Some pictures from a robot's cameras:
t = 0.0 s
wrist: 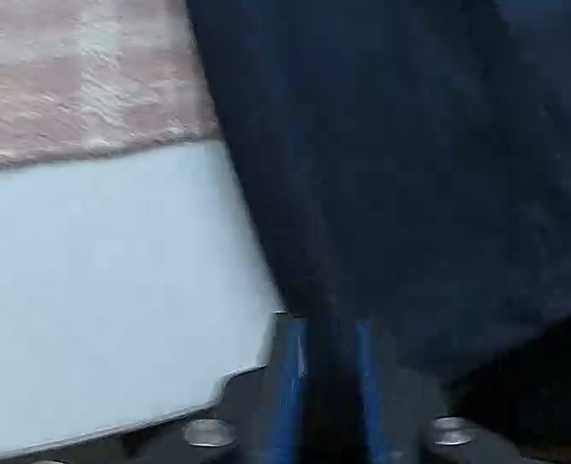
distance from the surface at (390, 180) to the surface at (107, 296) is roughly nine centimetres
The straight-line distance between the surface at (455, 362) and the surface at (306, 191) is eight centimetres.
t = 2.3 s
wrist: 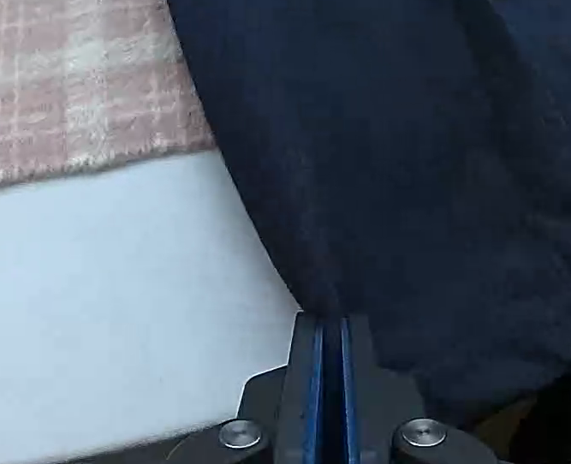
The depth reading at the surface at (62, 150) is thirteen centimetres.
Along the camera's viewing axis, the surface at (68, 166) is thirteen centimetres out.
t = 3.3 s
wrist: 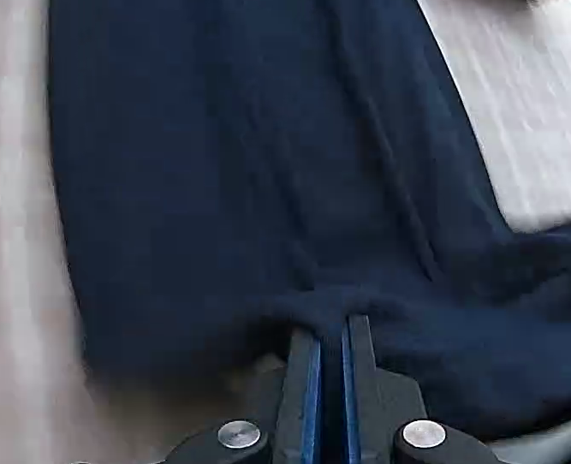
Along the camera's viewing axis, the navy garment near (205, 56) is twenty-eight centimetres out.
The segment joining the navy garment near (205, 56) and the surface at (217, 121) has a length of four centimetres.
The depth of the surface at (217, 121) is twenty-seven centimetres.
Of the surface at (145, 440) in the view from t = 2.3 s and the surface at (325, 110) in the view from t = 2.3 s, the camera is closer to the surface at (145, 440) in the view from t = 2.3 s.
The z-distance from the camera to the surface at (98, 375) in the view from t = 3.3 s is twenty-one centimetres.
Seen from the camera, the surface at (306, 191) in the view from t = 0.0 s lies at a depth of fifteen centimetres.
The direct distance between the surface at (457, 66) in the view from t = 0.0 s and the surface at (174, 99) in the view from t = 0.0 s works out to ten centimetres.
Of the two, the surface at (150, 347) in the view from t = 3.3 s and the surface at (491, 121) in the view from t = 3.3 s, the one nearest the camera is the surface at (150, 347) in the view from t = 3.3 s.
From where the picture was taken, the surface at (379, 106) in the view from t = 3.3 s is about thirty-two centimetres away.
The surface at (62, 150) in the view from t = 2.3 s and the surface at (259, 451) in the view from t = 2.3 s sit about ten centimetres from each other.
